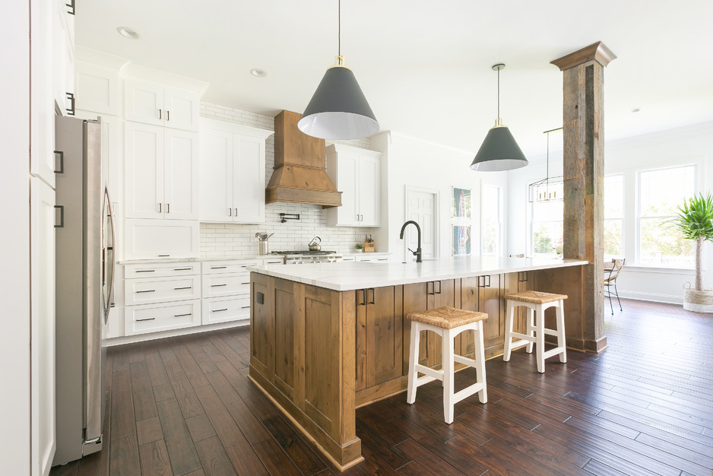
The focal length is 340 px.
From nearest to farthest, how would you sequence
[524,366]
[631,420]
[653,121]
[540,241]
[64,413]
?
[64,413] < [631,420] < [524,366] < [653,121] < [540,241]

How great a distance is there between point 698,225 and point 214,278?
720cm

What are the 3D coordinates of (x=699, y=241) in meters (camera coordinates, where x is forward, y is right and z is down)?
(5.29, 5.41, 0.05)

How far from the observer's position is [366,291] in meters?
2.18

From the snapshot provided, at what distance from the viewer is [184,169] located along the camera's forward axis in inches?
168

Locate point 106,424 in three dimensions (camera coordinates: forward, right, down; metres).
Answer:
(2.08, -1.53, 1.15)

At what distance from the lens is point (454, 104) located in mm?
5103

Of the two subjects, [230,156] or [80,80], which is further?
[230,156]

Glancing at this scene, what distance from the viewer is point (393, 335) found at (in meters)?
2.45

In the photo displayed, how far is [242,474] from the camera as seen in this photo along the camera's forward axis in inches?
64.2

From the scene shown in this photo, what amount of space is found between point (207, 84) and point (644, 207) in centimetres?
777

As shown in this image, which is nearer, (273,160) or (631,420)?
(631,420)

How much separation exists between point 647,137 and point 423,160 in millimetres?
4178

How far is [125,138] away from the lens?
387cm

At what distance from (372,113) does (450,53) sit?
85.9 inches

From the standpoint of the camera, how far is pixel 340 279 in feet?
6.12

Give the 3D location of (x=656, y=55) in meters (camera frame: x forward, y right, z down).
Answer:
(3.71, 3.29, -2.00)

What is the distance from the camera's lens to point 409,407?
2.27 meters

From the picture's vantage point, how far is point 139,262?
12.6 feet

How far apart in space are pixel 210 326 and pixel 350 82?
3.59 m

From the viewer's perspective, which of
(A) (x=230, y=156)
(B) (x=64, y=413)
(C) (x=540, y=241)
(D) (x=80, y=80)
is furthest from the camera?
(C) (x=540, y=241)

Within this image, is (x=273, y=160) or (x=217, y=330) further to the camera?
(x=273, y=160)

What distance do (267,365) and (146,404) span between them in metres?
0.83
